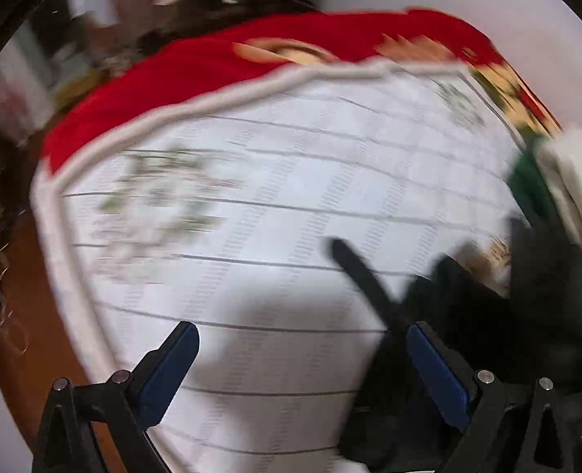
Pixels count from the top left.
Q1. From the camera, how far is the point at (270,457)? [millimetres] Leave out the unit.
A1. 162

Q2. Which object, the point at (322,328) or the point at (130,145), has more distance to the camera?
A2. point at (130,145)

Q3. So how far away from us is the point at (443,117) in this picture? [millimetres] Leave out the unit.
A3. 312

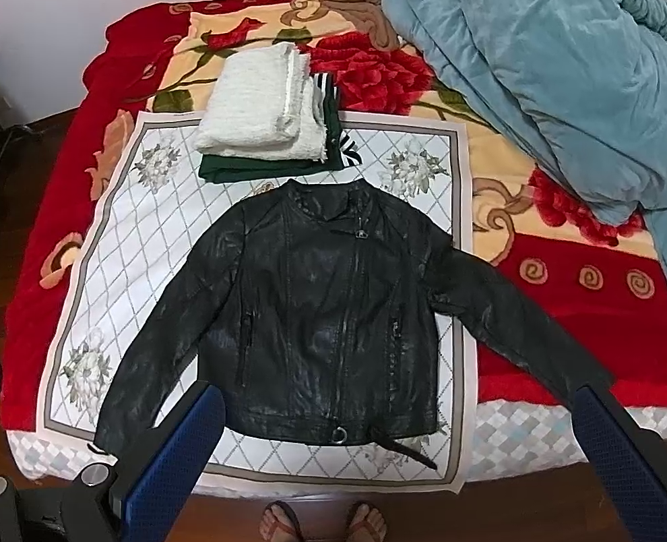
Q4. From the camera, how far is the point at (512,139)? [millimetres] Leave out the unit.
A4. 834

Q5. Which object, the point at (227,255) or the point at (341,44), has more distance to the camera?
A5. point at (341,44)

Q6. So how far away from us is the point at (485,14) in this picture? [millimetres] Leave out the unit.
A6. 708

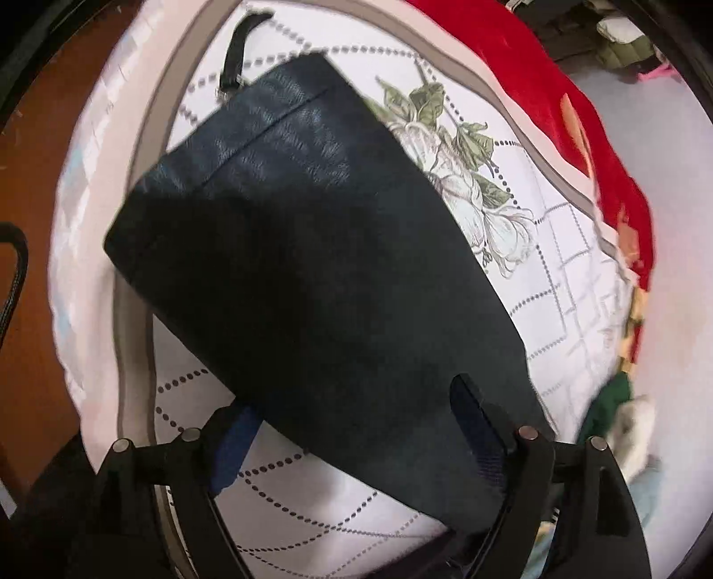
Q7. From the camera, how far is the point at (592,322)? [millimetres] Leave out the unit.
A7. 191

Q8. Which object, the point at (157,457) or the point at (466,404), has more distance to the camera?
A8. point at (466,404)

Q9. So how far away from us is the point at (213,464) in this picture? [millimetres] Leave out the unit.
A9. 57

